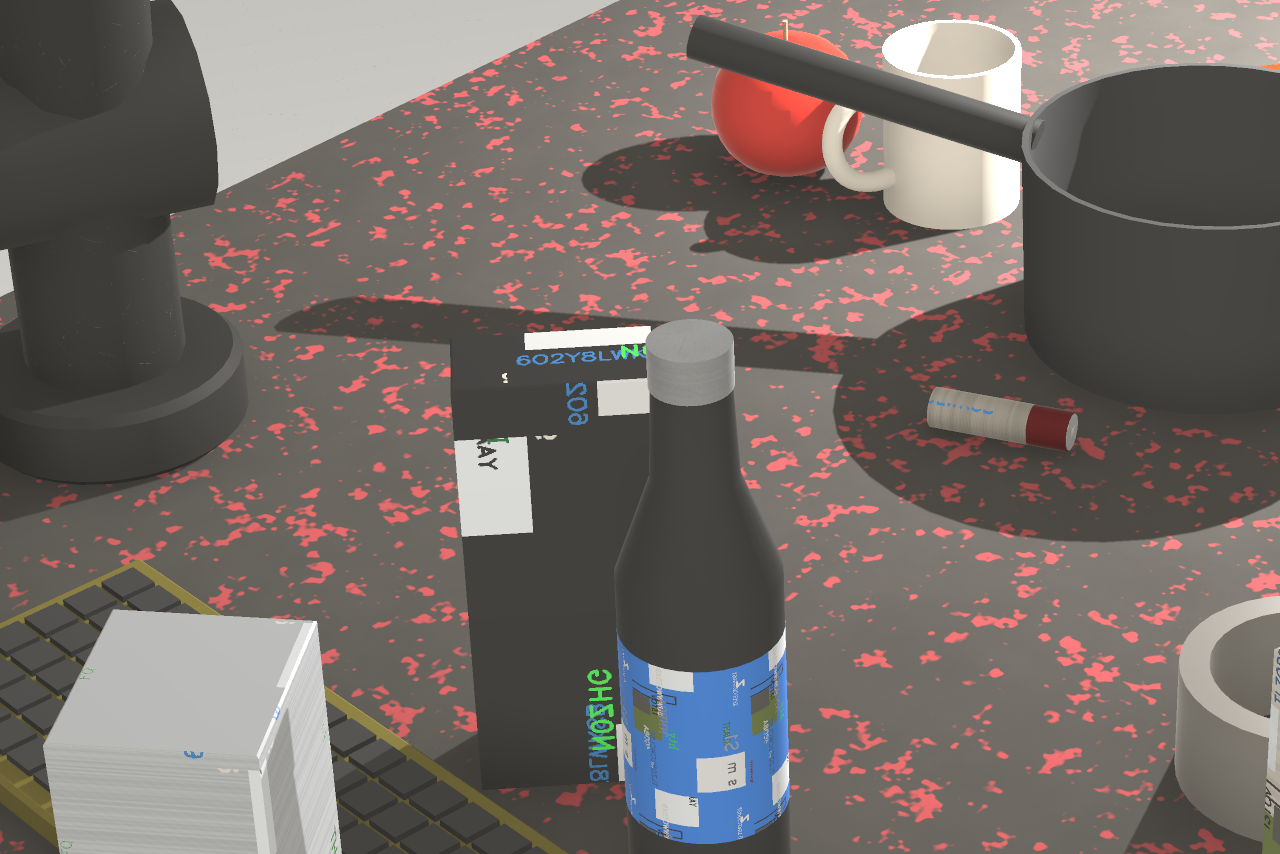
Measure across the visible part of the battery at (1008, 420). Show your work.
Real size ≈ 6.7 cm
Edges: (928, 406), (1076, 432)
Size in the image = √((1076 - 928)² + (432 - 406)²) = 150 px
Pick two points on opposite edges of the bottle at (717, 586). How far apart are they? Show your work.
Real size ≈ 5.9 cm
Edges: (615, 590), (783, 585)
Size in the image = √((783 - 615)² + (590 - 585)²) = 168 px
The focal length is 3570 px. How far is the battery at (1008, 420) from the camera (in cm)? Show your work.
Distance from the camera = focal length · real size / size in the image = 3570 · 6.7 / 150 = 159.5 cm
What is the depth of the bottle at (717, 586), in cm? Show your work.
Distance from the camera = focal length · real size / size in the image = 3570 · 5.9 / 168 = 125.4 cm
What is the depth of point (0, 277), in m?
3.732
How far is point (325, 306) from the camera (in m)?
1.723
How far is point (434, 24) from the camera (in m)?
4.234
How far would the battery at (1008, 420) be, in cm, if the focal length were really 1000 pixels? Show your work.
Distance from the camera = focal length · real size / size in the image = 1000 · 6.7 / 150 = 44.7 cm
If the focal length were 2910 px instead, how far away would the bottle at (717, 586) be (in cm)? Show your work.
Distance from the camera = focal length · real size / size in the image = 2910 · 5.9 / 168 = 102.2 cm
